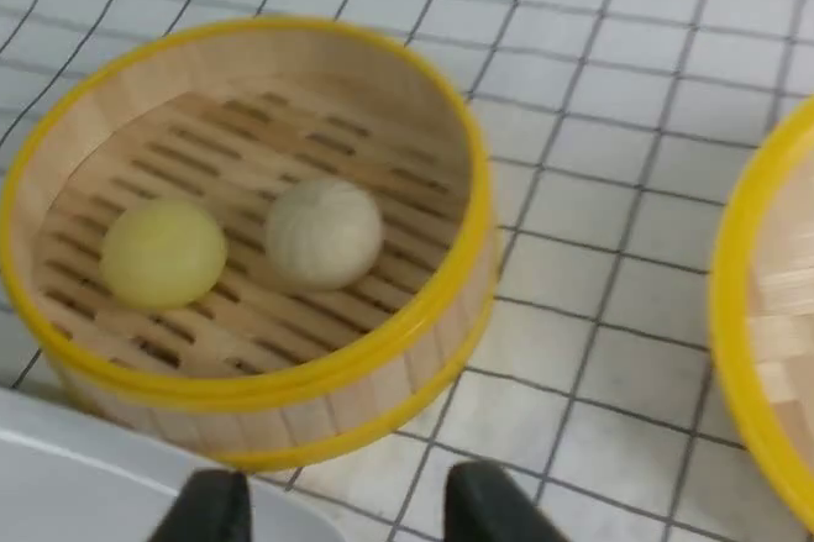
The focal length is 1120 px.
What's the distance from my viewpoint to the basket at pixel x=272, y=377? I'd say 42.7cm.
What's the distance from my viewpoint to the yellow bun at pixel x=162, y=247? I'd say 49.1cm.
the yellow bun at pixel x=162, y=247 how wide About 5.5cm.
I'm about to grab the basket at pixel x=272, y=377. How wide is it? 20.8cm, roughly.
